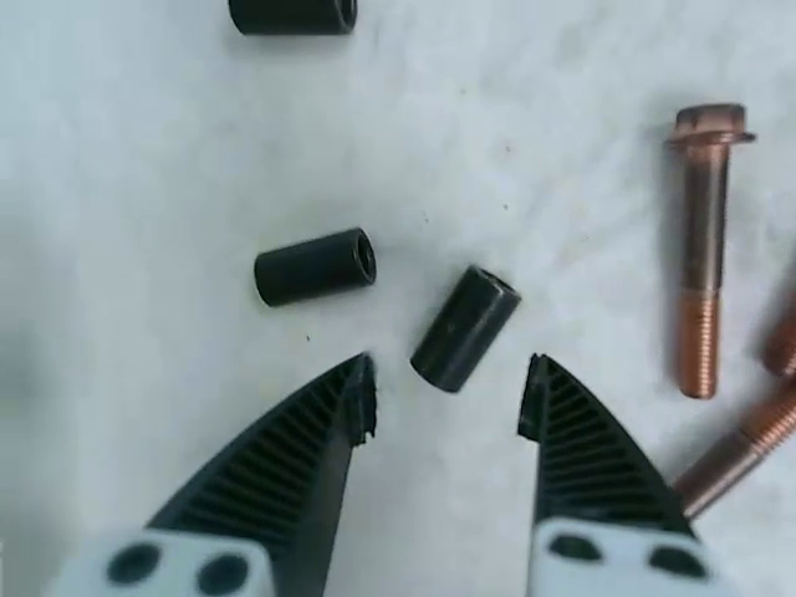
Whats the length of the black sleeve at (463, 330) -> about 3.8cm
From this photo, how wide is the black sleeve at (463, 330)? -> about 1.8cm
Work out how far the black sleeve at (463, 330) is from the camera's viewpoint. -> about 16.7cm
